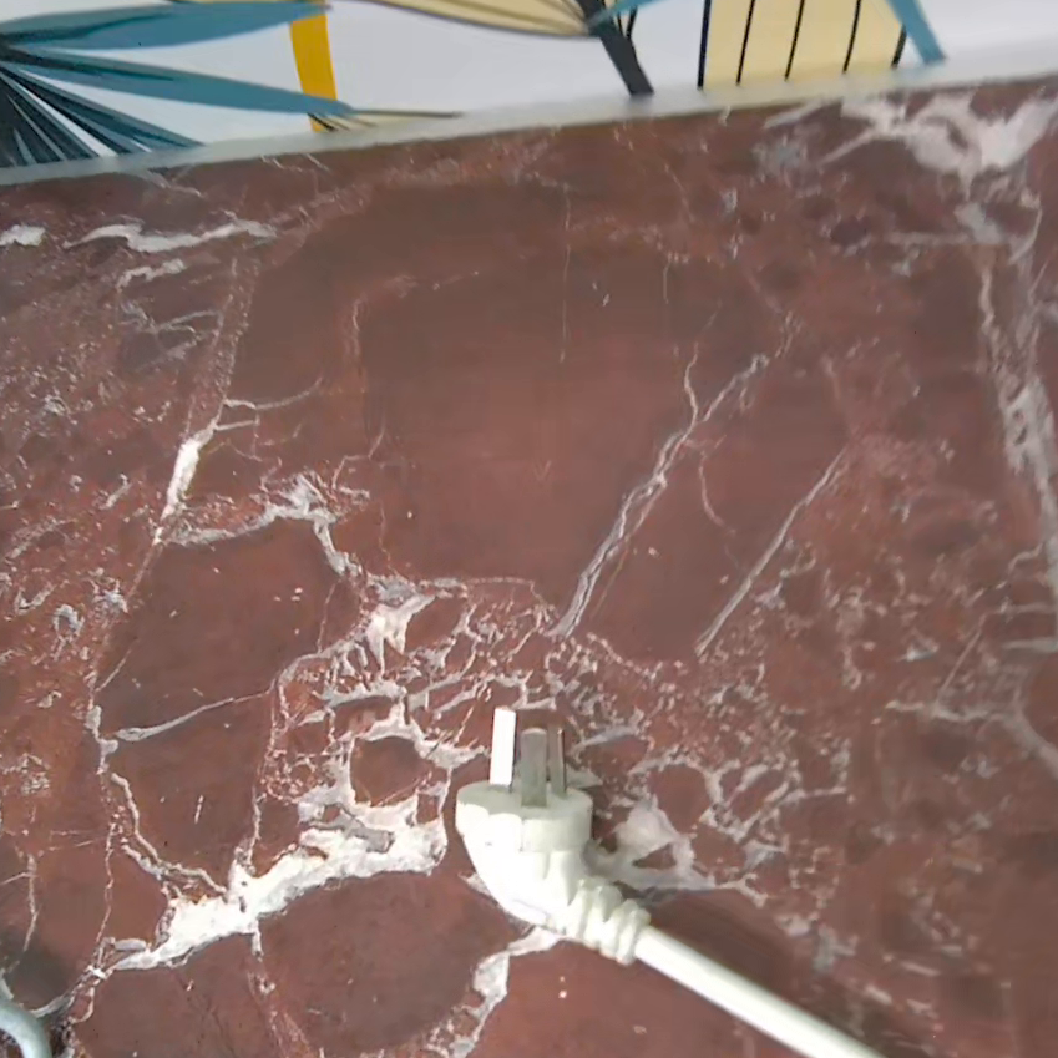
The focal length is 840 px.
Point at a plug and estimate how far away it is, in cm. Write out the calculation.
Pixel: (520, 813)
Endpoints: (479, 876), (591, 822)
Span in pixels = √((591 - 479)² + (876 - 822)²) = 124 px
Real span ≈ 3.1 cm
Depth = focal length · real span / span in pixels = 840 · 3.1 / 124 = 21.0 cm
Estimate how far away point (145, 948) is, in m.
0.26
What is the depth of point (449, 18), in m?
0.35
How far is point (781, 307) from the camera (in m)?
0.27
